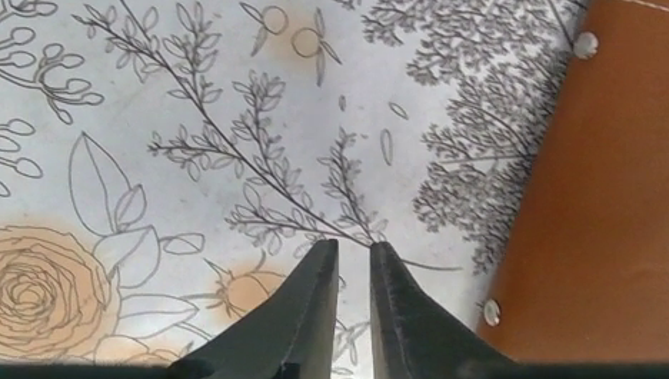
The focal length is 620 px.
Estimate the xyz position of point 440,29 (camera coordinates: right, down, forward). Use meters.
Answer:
(0.026, -0.039, 0.149)

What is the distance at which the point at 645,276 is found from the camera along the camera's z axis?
0.144 meters

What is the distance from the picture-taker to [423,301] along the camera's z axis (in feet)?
0.344

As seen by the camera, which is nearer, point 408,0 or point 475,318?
point 408,0

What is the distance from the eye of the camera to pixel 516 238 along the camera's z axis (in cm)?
16.0

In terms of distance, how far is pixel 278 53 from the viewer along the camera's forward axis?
0.146 meters

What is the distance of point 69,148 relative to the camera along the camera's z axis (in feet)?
0.479

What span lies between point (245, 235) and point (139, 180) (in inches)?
1.14

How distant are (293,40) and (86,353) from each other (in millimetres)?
97

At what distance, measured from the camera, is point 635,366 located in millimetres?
34

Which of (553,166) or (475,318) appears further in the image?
(475,318)

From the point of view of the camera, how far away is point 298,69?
0.147m

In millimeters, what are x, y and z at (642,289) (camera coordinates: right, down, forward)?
(74, 24, 145)

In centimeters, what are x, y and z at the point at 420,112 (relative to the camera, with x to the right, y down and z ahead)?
(2.2, -2.0, 15.5)

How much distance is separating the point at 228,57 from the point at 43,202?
0.184 feet

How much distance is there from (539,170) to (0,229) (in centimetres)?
13.3

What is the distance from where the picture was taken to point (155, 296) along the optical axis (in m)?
0.160

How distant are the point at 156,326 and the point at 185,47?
0.238 ft

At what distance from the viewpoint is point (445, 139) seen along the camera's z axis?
15.8 centimetres

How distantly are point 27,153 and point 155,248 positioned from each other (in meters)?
0.037
